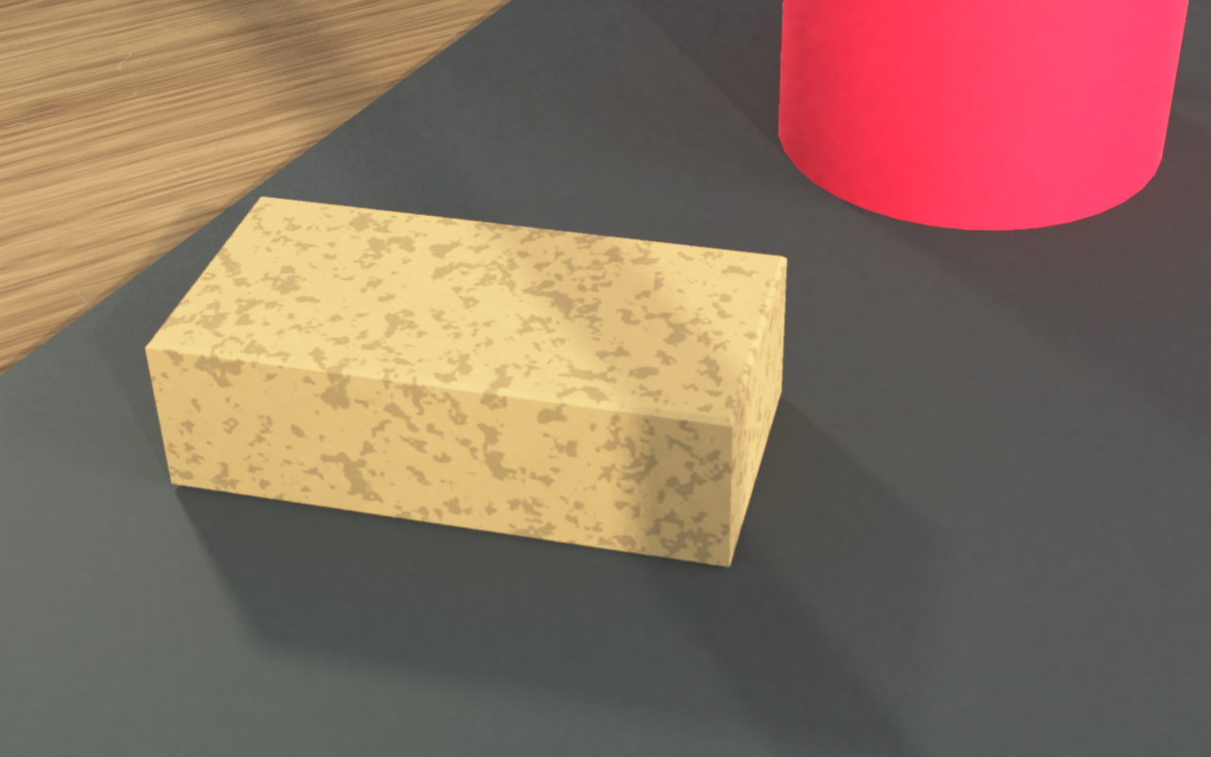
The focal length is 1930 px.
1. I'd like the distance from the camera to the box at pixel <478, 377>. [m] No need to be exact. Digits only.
0.29
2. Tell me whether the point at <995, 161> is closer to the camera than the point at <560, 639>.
no
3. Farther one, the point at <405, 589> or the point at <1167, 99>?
point at <1167, 99>
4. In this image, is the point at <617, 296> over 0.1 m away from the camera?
yes
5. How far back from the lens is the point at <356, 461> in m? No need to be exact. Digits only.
0.30
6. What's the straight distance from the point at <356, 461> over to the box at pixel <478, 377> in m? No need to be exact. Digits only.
0.03
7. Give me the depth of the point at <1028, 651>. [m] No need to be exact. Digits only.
0.28
